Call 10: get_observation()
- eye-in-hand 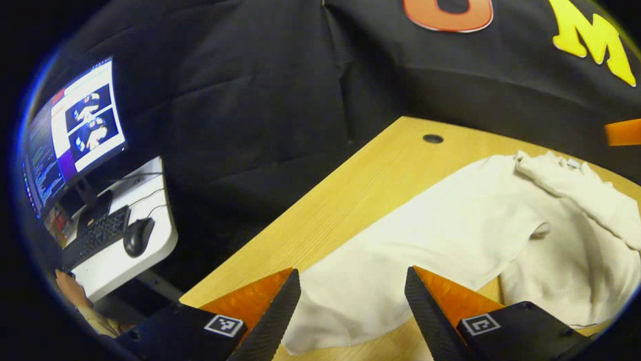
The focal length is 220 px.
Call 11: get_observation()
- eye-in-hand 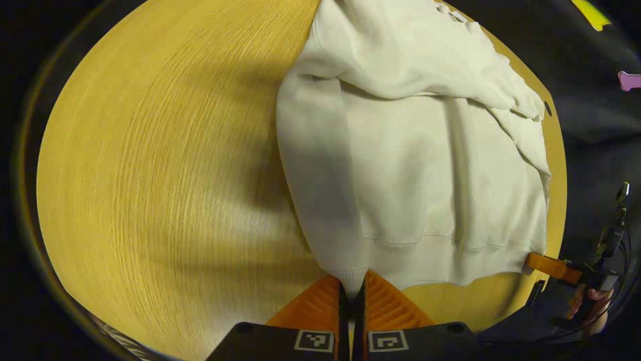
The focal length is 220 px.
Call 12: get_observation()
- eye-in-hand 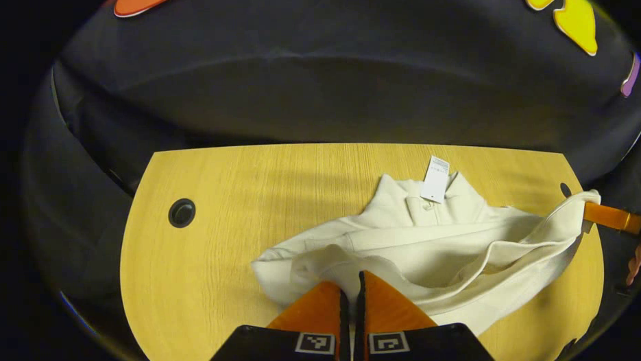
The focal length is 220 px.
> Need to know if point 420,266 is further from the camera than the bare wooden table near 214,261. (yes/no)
no
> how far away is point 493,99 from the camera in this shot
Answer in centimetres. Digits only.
26.6
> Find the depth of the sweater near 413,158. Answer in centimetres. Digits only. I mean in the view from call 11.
15.9
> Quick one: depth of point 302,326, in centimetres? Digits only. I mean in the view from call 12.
7.7
